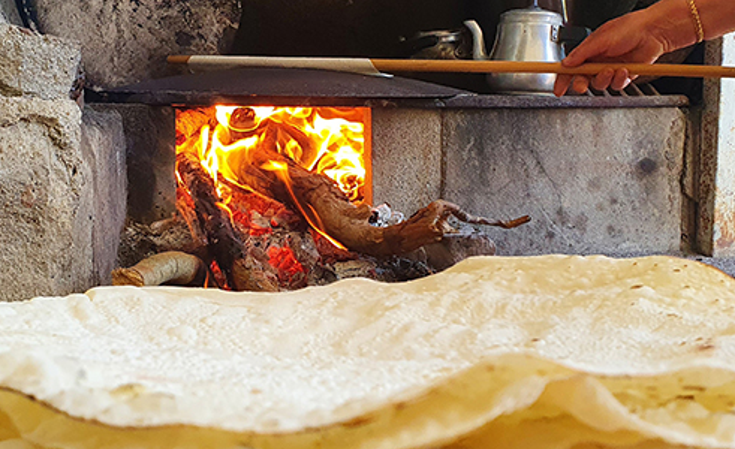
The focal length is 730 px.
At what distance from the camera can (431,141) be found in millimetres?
2755

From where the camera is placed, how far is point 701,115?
2984 millimetres

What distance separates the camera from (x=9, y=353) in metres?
0.37

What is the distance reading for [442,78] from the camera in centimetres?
310

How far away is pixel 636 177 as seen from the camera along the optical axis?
9.79ft

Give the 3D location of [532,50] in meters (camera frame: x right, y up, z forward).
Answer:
(0.59, 0.62, 2.58)

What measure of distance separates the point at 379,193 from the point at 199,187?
26.8 inches

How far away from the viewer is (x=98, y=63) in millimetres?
2439

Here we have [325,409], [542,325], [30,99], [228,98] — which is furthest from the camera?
[228,98]

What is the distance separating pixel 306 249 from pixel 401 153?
1.68ft

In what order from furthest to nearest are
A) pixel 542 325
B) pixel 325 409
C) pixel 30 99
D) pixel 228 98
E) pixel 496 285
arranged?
1. pixel 228 98
2. pixel 30 99
3. pixel 496 285
4. pixel 542 325
5. pixel 325 409

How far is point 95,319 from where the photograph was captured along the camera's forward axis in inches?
20.2

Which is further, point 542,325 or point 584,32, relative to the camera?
point 584,32

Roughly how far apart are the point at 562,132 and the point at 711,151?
2.09 feet

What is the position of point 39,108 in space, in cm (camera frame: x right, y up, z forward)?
(-78, 27, 170)

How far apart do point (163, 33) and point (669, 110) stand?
200 centimetres

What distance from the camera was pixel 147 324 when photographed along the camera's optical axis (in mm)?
513

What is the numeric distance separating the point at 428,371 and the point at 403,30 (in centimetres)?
304

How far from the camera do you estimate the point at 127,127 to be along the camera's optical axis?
8.17ft

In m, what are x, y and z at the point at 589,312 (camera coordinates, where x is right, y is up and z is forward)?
(0.15, -0.06, 0.51)

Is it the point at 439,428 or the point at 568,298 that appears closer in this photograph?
the point at 439,428

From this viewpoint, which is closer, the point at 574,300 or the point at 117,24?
the point at 574,300

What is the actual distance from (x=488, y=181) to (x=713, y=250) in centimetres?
99
